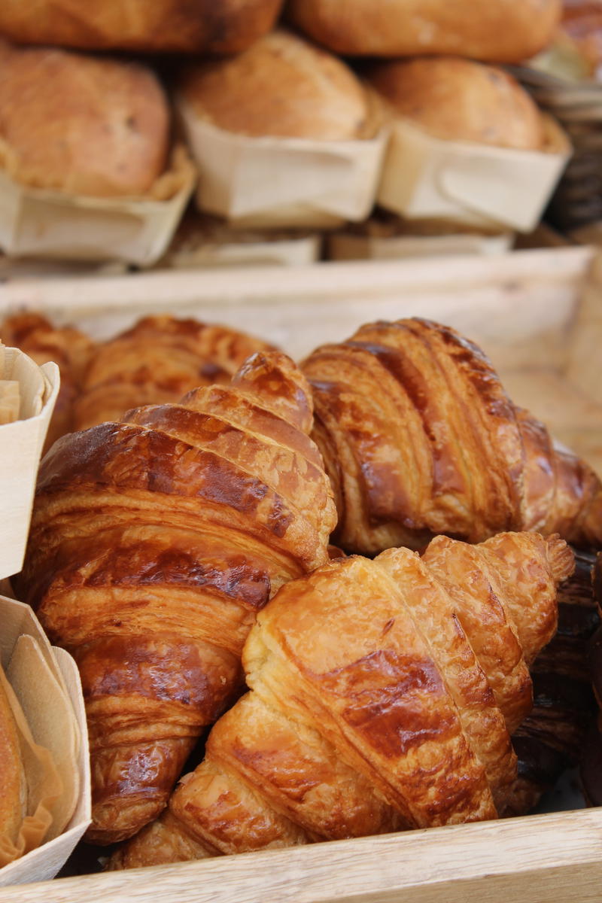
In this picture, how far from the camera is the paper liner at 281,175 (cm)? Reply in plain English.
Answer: Roughly 68.3 centimeters from the viewpoint.
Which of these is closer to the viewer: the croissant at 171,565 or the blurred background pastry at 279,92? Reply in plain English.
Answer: I'd say the croissant.
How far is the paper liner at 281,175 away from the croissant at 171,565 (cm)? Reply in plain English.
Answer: About 33.3 centimeters apart.
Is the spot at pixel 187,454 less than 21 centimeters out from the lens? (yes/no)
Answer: No
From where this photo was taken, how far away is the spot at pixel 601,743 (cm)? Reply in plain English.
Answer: Approximately 43.4 centimeters.
